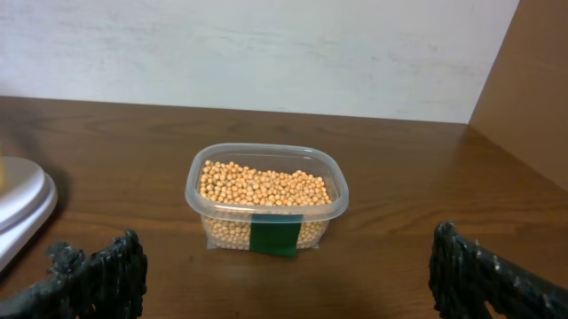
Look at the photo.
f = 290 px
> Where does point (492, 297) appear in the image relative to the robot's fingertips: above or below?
below
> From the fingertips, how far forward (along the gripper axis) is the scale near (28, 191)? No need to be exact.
18 cm
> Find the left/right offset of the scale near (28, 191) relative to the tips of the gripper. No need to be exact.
26 cm left
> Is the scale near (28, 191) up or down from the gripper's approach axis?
down
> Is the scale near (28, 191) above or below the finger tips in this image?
above
